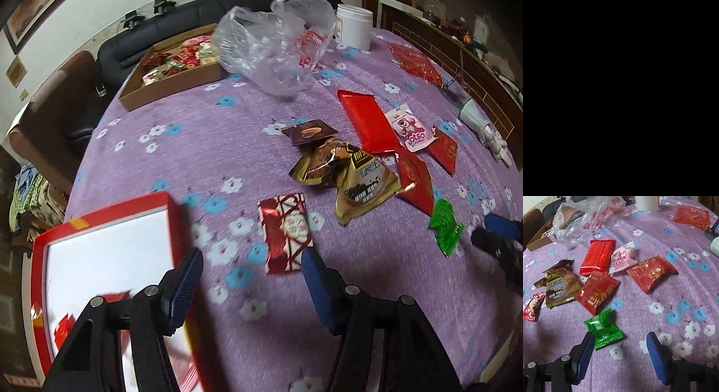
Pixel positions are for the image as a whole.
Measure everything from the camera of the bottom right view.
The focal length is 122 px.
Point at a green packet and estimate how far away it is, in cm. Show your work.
Position in the image: (603, 329)
Edge pixels: (596, 315), (610, 343)
Size in pixels = sqrt((610 - 596)^2 + (343 - 315)^2) = 31 px
Real size ≈ 4.1 cm
Distance from the camera = focal length * real size / size in pixels = 122 * 4.1 / 31 = 16.1 cm
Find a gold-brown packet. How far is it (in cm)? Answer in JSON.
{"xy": [559, 287], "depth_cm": 19.3}
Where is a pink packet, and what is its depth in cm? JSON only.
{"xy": [622, 259], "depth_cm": 19.5}
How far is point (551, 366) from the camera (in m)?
0.067
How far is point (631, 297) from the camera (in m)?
0.183
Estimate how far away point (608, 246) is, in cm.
23.8
